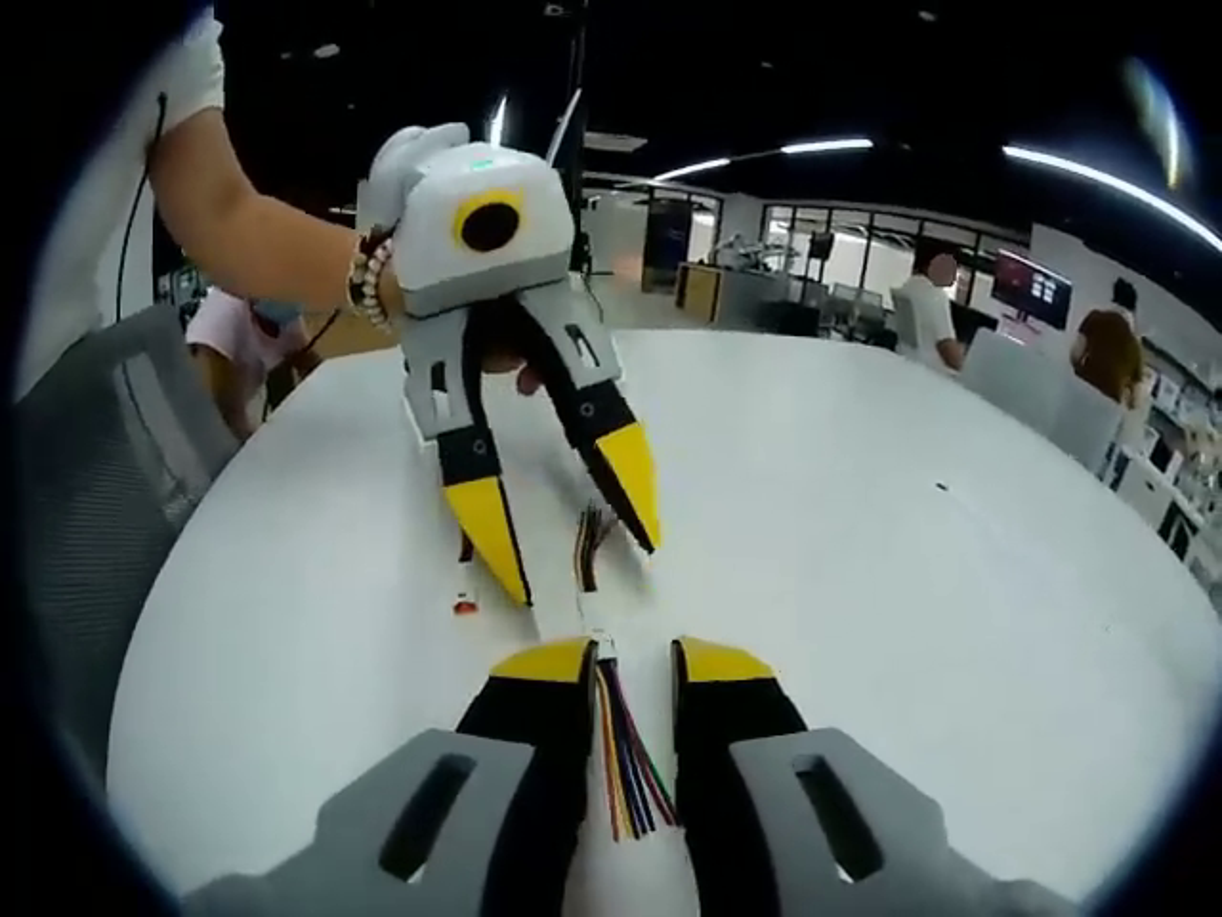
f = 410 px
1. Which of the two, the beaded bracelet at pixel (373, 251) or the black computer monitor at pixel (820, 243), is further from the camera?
black computer monitor
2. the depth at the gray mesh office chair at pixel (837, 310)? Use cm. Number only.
458.4
